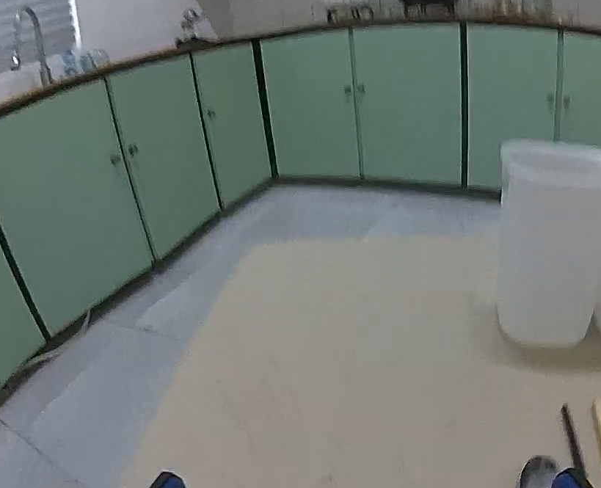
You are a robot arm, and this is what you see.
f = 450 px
Question: What's the straight distance from the surface at (103, 235) over to the surface at (159, 304), in metres? Answer in JSON.
Answer: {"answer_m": 0.30}

Question: Range to the surface at (238, 461), in metres? Answer in JSON.
Answer: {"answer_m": 0.22}

Question: Looking at this photo, is the surface at (103, 235) or the surface at (544, 238) farther from where the picture was taken? Answer in JSON.
Answer: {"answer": "surface at (103, 235)"}

